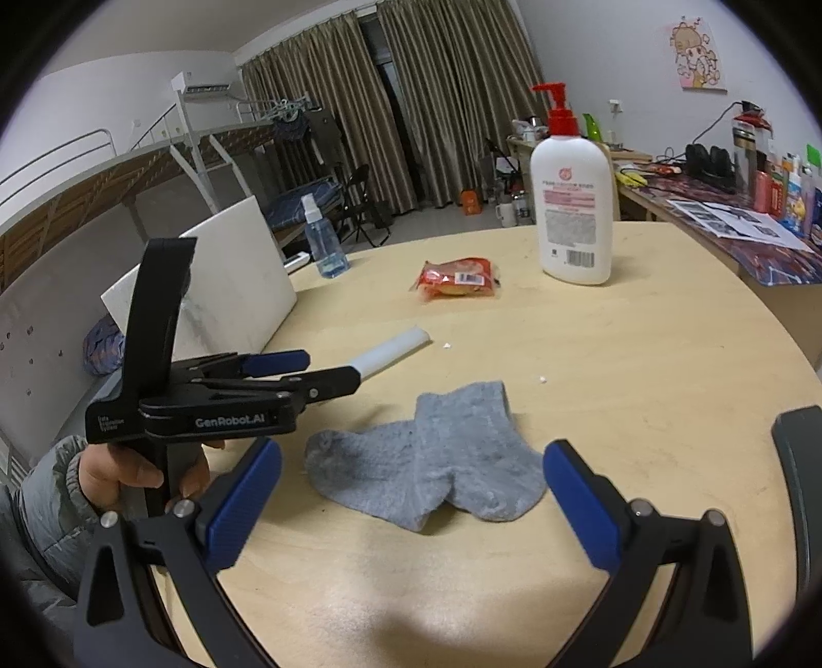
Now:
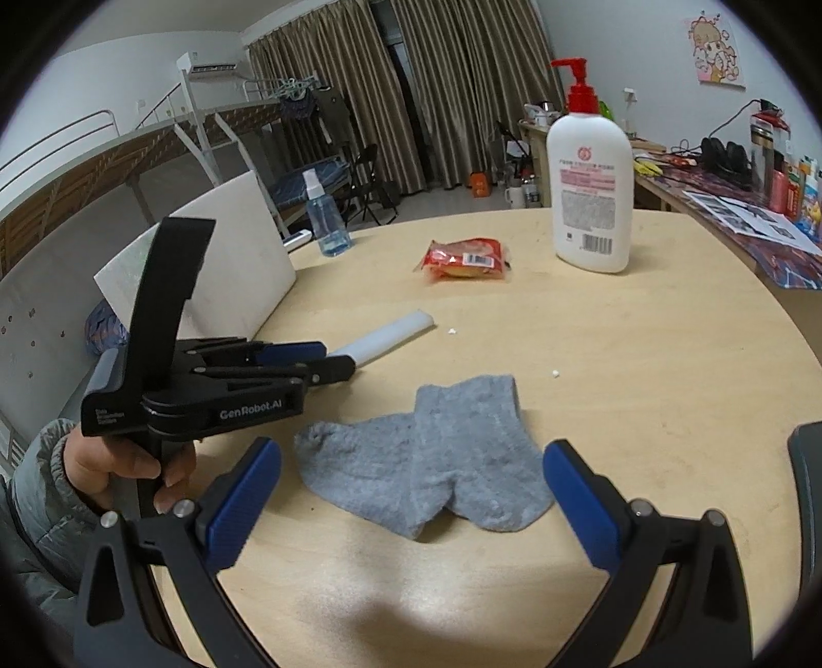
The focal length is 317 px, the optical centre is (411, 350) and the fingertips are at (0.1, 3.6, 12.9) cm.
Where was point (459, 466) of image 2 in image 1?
[457, 463]
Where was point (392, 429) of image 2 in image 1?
[395, 435]
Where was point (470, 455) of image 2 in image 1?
[466, 452]
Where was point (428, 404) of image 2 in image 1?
[427, 410]
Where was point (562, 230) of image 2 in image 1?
[547, 247]
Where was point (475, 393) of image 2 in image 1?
[469, 398]
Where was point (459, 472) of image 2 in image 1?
[456, 468]
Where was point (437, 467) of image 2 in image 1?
[437, 463]
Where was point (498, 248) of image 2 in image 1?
[488, 267]
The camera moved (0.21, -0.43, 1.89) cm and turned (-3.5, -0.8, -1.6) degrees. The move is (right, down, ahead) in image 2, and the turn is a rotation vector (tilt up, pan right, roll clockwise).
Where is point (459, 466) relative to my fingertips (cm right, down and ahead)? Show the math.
In image 1: (457, 463)
Lens distortion: small
Without the rotation = (457, 463) rotated by (3.5, 0.8, 1.6) degrees = (458, 443)
Disparity in y = 443 - 466 = -23 px
Pixels from centre = 443 - 350 = 93 px
Depth = (focal length * move down - pixels from centre * move ahead) / disparity = (317 * (-0.43) - 93 * 1.89) / (-23) = (-136.31 - 175.77) / (-23) = -312.08 / (-23) = 13.6 cm
Right of the camera ~ 2.2 cm
Down from the camera ~ 5.3 cm
From the fingertips = (right, down, depth) - fingertips = (2.2, 5.3, 13.6) - (0.1, 3.6, 12.9) = (2.1, 1.7, 0.7) cm
Between the fingers? maybe
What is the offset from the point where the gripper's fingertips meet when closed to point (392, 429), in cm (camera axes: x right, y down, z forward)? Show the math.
In image 1: (395, 435)
Lens distortion: too large to triangulate
Estimated depth ~ 17.7 cm
Right of the camera = (x - centre x) * depth / focal length = (392 - 411) * 17.7 / 317 = -1.1 cm
Down from the camera = (y - centre y) * depth / focal length = (429 - 350) * 17.7 / 317 = 4.4 cm
From the fingertips = (right, down, depth) - fingertips = (-1.1, 4.4, 17.7) - (0.1, 3.6, 12.9) = (-1.2, 0.8, 4.8) cm
Between the fingers? no
